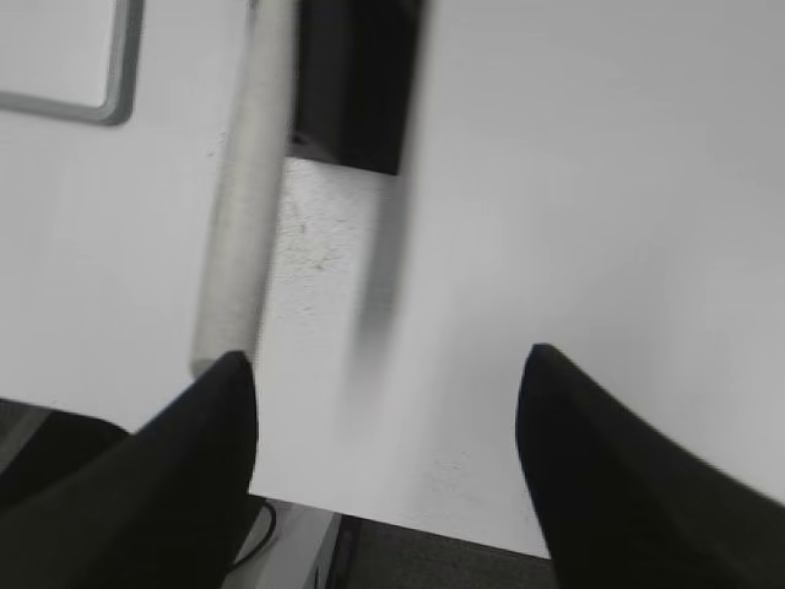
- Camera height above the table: 31.6 centimeters.
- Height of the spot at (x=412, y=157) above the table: 0.0 centimeters.
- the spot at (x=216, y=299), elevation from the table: 14.8 centimeters.
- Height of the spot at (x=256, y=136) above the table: 14.1 centimeters.
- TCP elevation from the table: 19.8 centimeters.
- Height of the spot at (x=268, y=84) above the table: 13.8 centimeters.
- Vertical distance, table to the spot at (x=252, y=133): 14.1 centimeters.
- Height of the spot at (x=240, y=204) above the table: 14.5 centimeters.
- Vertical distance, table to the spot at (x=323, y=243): 0.0 centimeters.
